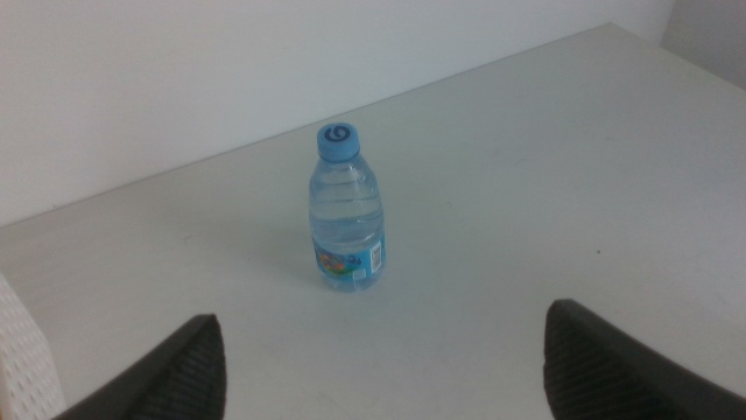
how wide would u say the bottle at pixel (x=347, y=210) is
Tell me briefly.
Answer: About 0.059 m across.
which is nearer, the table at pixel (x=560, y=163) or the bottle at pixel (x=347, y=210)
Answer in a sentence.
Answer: The bottle is closest.
